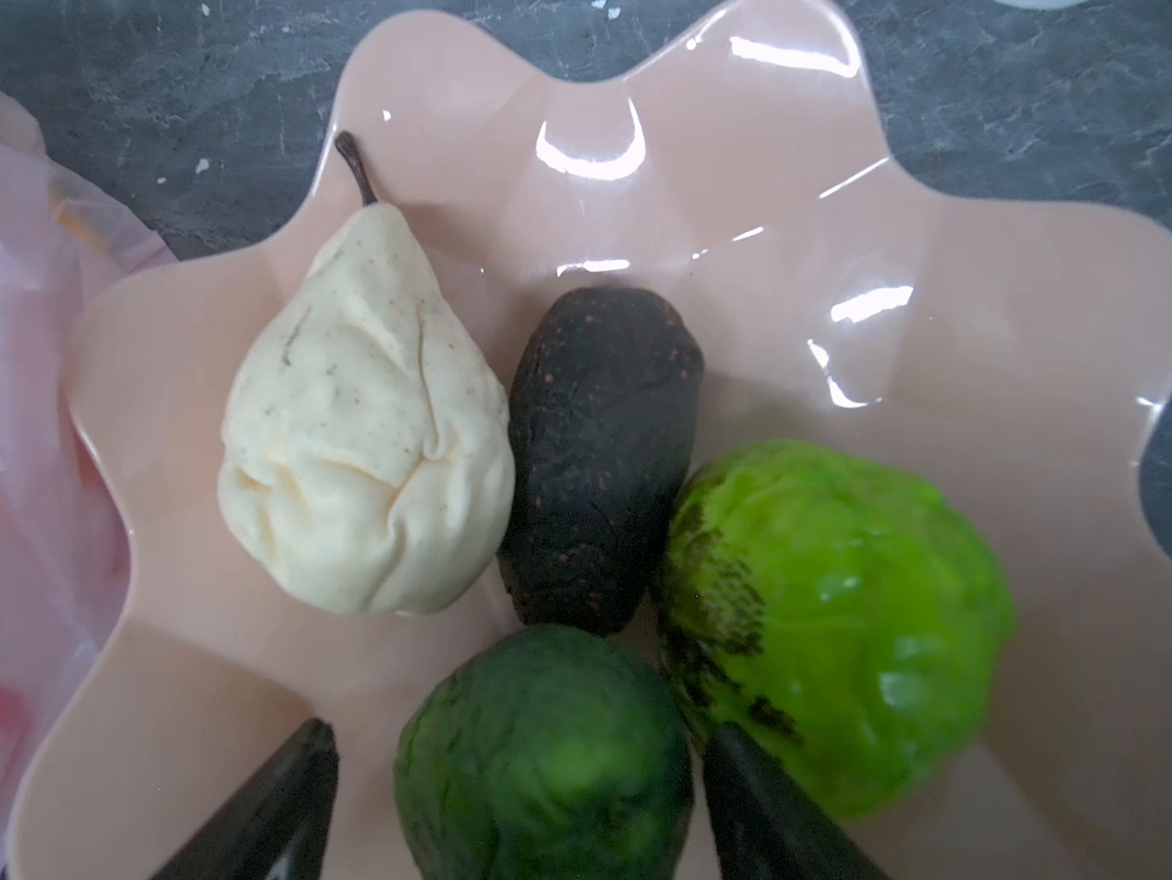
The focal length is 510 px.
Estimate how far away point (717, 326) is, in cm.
16.3
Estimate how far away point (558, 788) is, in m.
0.08
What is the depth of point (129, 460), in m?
0.11
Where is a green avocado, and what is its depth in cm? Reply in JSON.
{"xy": [542, 763], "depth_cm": 8.0}
